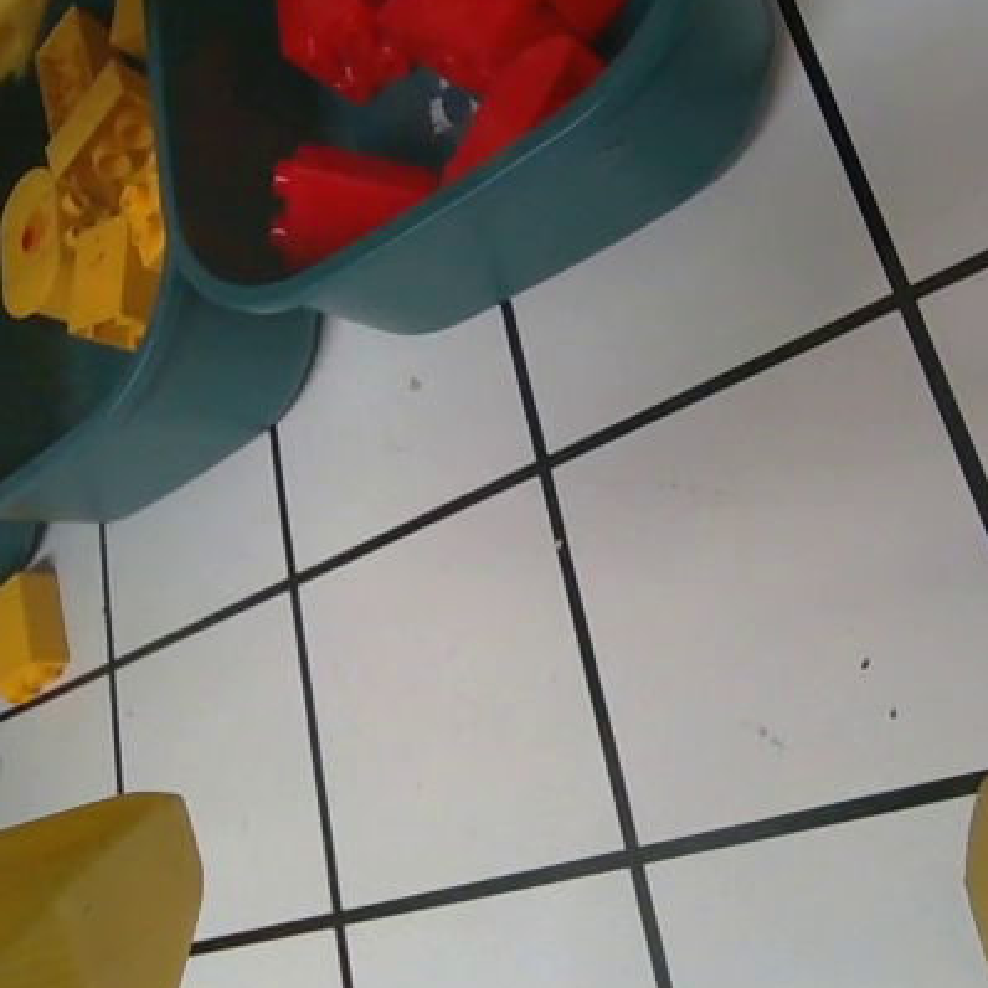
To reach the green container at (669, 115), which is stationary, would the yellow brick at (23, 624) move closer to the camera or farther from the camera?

Closer

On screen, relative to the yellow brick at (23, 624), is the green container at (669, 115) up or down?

Up

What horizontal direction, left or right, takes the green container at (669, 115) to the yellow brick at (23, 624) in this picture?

Left

